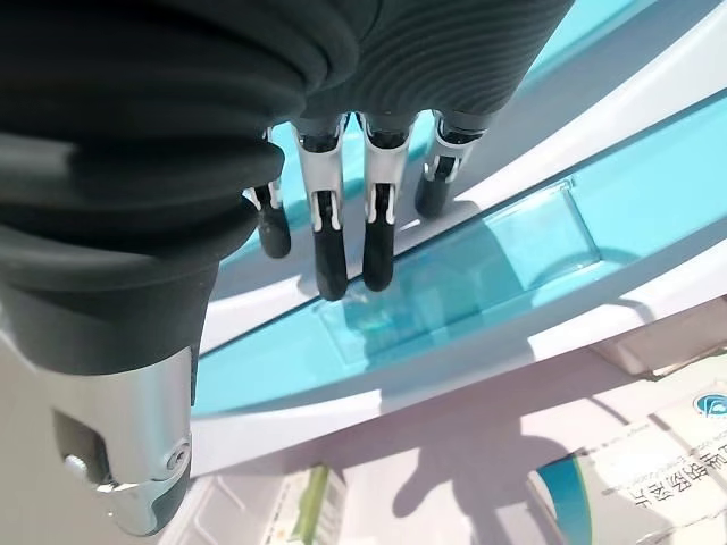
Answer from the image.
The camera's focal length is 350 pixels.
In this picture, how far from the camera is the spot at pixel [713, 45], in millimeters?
about 98 mm
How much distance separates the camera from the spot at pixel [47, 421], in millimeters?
about 376 mm
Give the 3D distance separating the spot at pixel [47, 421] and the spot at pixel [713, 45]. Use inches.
about 22.4 in
